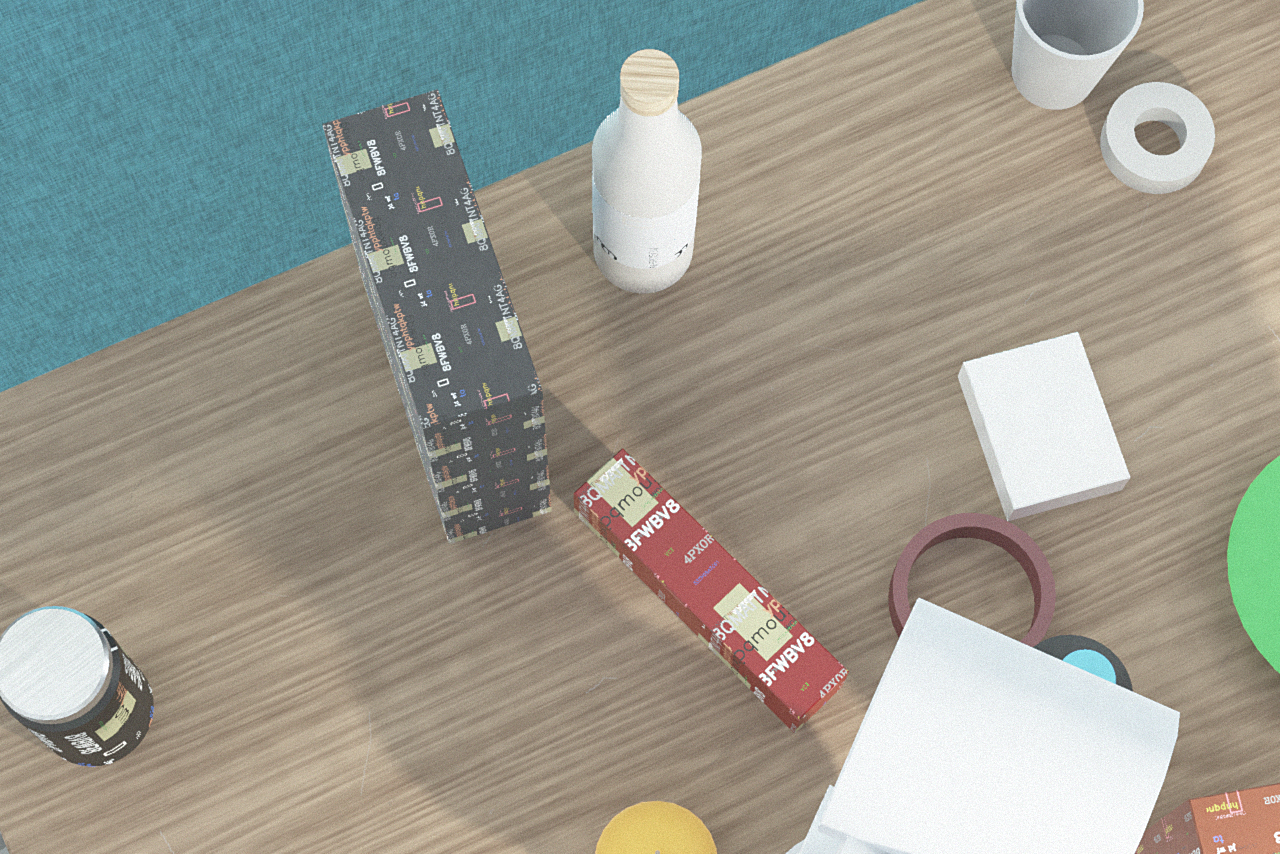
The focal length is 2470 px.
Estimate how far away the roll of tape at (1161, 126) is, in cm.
154.9
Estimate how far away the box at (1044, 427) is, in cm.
144.6
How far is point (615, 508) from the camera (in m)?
1.391
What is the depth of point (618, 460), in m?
1.399
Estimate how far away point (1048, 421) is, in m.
1.426
